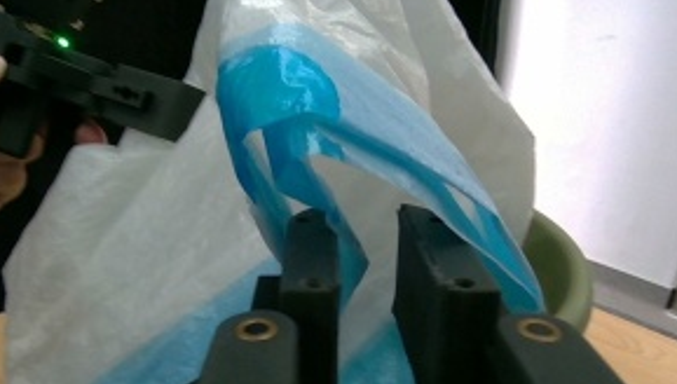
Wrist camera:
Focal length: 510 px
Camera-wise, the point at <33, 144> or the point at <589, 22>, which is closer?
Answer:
That's the point at <33, 144>.
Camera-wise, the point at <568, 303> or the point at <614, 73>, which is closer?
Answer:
That's the point at <568, 303>.
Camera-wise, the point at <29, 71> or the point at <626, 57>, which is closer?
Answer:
That's the point at <29, 71>.
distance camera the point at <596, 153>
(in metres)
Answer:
It's 1.71 metres away.
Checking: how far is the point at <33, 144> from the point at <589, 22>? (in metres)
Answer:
Looks like 1.76 metres.
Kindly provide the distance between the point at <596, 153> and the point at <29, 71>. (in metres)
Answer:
Estimated: 1.80 metres.
